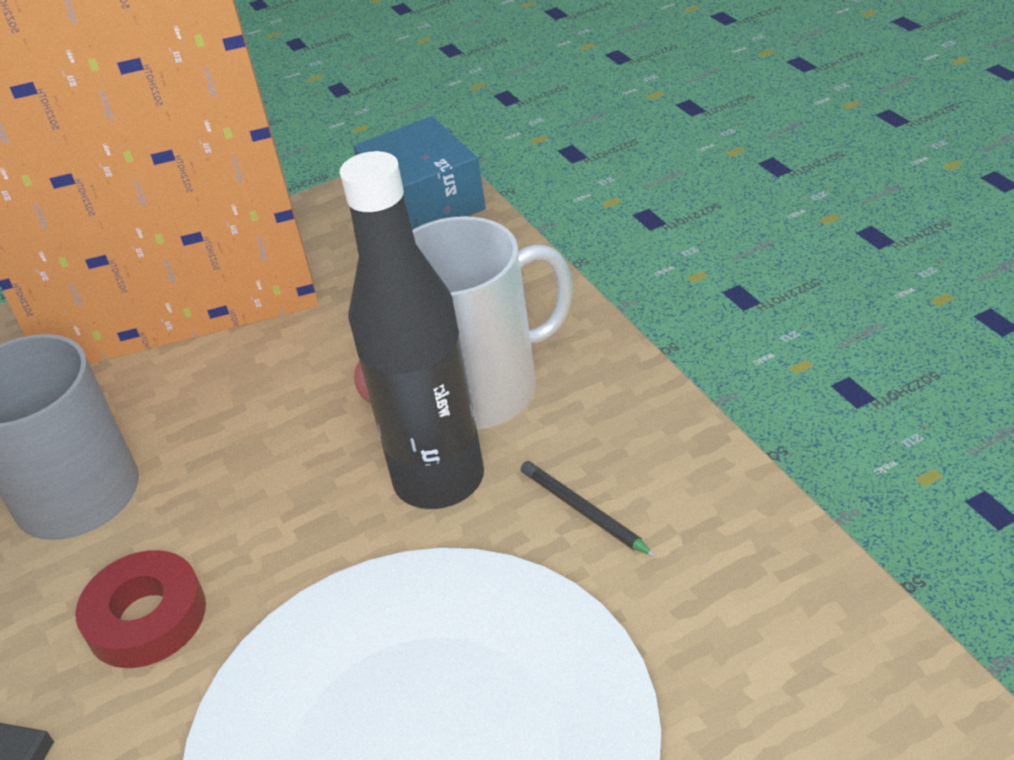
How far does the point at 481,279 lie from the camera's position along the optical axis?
2.664 feet

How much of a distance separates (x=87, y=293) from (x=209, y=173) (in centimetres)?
12.9

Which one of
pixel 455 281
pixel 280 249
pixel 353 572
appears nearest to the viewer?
pixel 353 572

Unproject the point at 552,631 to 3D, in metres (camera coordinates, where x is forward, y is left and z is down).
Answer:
(0.659, -0.025, 0.138)

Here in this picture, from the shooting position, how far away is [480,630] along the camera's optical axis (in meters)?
0.671

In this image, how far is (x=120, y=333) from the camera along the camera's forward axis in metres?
0.888

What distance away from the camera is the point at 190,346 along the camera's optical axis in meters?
0.900

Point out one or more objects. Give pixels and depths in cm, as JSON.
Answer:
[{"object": "bottle", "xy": [408, 345], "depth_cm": 66.1}, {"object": "box", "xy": [432, 171], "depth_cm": 94.7}]

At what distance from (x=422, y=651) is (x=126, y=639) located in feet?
0.553

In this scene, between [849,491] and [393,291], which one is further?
[849,491]

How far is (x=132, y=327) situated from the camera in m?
0.887

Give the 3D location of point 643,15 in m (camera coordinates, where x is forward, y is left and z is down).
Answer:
(2.777, -0.315, -0.841)

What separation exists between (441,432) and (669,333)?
127.5cm

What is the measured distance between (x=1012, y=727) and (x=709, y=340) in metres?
1.343

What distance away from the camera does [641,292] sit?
202.9 centimetres

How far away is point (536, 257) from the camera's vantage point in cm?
77.5

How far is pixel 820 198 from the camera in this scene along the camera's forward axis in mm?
2169

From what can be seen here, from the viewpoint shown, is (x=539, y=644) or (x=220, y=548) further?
(x=220, y=548)
